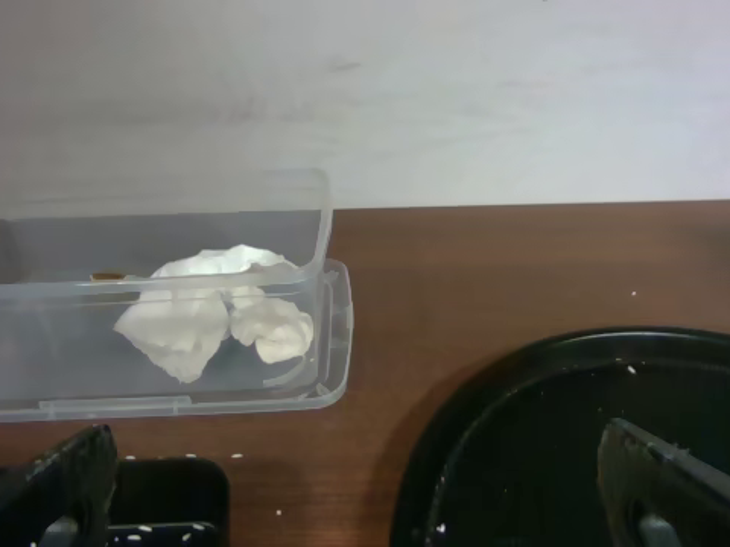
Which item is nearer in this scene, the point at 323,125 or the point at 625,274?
the point at 625,274

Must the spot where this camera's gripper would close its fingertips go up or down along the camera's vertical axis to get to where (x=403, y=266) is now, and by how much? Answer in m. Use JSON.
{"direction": "up", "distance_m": 0.041}

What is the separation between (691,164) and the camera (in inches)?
23.26

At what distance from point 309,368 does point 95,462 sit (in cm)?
26.2

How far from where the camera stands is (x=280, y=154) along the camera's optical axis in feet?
1.95

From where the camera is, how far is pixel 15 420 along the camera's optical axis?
33.0 centimetres

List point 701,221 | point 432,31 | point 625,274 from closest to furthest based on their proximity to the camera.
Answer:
point 625,274 → point 432,31 → point 701,221

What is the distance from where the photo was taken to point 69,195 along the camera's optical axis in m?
0.62

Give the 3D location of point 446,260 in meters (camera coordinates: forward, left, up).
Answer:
(0.505, -0.083, 0.013)

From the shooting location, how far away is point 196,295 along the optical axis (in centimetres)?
34.1

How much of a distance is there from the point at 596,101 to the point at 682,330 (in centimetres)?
31.2

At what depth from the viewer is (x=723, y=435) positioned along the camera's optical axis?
30.0 centimetres

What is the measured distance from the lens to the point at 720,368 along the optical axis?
345 mm

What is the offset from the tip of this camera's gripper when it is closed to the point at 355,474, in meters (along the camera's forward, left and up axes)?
(0.193, 0.004, -0.084)

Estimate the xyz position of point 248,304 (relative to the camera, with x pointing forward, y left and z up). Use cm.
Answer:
(36.7, 8.7, -2.3)

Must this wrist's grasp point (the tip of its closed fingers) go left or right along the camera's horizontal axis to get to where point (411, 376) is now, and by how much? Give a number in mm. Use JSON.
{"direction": "right", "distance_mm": 35}

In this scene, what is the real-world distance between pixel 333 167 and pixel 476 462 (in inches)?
16.02

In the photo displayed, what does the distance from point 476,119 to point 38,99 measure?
505 millimetres

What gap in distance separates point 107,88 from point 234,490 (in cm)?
48.4

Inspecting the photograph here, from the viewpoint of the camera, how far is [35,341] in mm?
307

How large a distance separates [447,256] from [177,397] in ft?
0.97

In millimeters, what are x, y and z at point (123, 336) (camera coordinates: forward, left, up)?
(313, 154, -40)

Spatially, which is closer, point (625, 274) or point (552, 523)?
point (552, 523)

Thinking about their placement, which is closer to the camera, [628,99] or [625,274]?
[625,274]

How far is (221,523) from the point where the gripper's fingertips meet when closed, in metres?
0.20

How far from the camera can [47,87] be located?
1.819ft

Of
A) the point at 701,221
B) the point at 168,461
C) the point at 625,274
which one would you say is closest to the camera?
the point at 168,461
